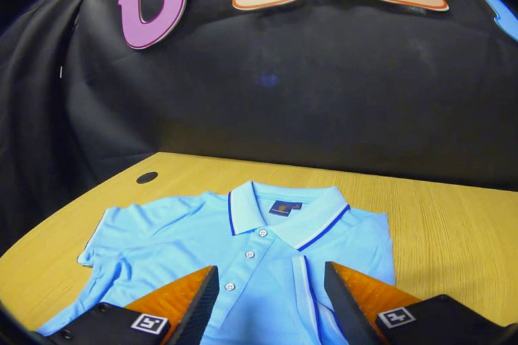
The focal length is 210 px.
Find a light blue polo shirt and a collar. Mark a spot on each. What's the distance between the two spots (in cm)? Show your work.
Light blue polo shirt: pixel (265, 230), depth ≈ 25.4 cm
Collar: pixel (313, 220), depth ≈ 26.3 cm
Gap across the image ≈ 6.1 cm
Depth gap = 26.3 − 25.4 = 0.9 cm
Total distance = √(gap across the image² + depth gap²) = √(6.1² + 0.9²) = 6.2 cm
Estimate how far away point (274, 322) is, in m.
0.143
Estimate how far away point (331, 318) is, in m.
0.136
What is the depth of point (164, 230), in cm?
27.5
